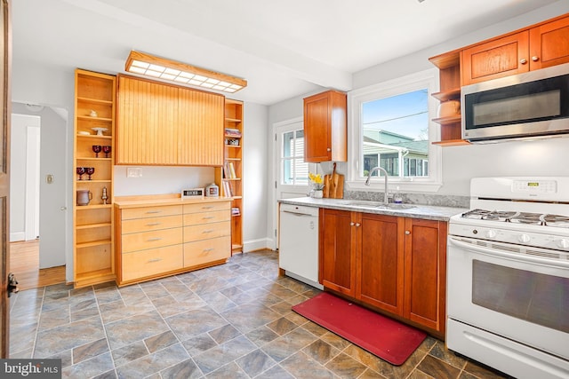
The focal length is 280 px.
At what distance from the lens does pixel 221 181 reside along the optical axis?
14.3 feet

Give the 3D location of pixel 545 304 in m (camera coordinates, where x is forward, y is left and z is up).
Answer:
(1.61, -1.48, -0.66)

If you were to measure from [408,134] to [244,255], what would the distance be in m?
2.99

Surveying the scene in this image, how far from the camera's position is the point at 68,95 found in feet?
10.7

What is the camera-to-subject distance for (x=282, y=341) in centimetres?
218

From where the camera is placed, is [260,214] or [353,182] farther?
[260,214]

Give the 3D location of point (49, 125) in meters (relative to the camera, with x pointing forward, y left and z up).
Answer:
(3.91, 3.25, 0.88)

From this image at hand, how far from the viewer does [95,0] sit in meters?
1.79

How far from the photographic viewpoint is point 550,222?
1714 millimetres

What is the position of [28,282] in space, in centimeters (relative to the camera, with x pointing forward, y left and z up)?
(337, 304, -111)

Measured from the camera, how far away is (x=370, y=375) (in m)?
1.81

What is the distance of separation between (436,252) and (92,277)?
366 cm

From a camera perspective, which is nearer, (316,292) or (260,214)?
(316,292)

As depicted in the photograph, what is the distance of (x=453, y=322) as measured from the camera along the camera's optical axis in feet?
6.48

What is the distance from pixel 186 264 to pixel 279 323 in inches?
69.6

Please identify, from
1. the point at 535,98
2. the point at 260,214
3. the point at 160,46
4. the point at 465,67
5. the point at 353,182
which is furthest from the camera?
the point at 260,214

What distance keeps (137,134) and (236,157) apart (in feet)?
5.22

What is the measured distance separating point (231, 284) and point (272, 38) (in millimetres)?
2665

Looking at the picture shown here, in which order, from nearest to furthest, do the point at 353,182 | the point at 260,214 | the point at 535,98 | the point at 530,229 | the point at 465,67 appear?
the point at 530,229 → the point at 535,98 → the point at 465,67 → the point at 353,182 → the point at 260,214

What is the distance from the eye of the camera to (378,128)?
10.9ft

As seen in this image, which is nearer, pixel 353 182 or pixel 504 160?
pixel 504 160

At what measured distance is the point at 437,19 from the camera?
7.62 ft

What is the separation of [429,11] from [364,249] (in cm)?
202
